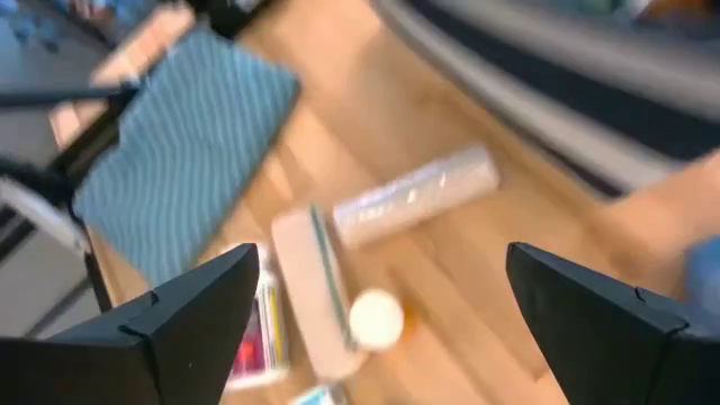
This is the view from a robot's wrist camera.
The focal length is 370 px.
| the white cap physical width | 46 millimetres |
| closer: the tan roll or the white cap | the white cap |
